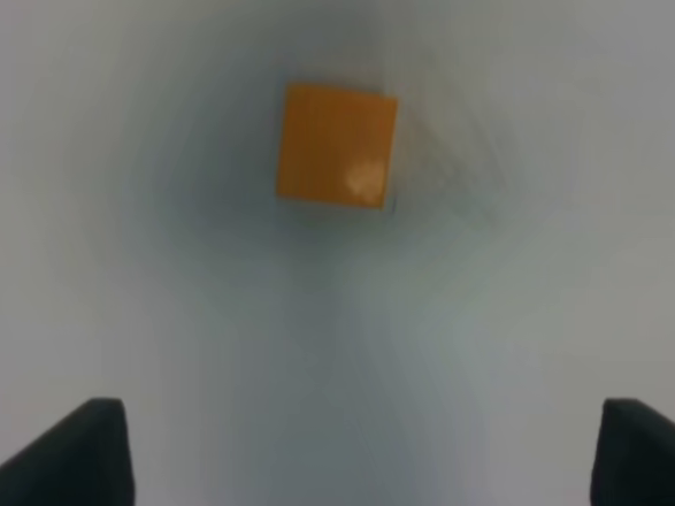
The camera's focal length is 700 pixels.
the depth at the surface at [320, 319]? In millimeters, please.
318 millimetres
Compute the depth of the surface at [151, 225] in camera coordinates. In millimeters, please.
311 millimetres
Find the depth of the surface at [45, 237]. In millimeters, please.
312 millimetres
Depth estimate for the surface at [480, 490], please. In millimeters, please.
331 millimetres
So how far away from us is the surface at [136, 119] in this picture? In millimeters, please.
303 millimetres
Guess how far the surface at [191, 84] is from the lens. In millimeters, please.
300 millimetres
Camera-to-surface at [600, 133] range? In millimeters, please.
299 millimetres
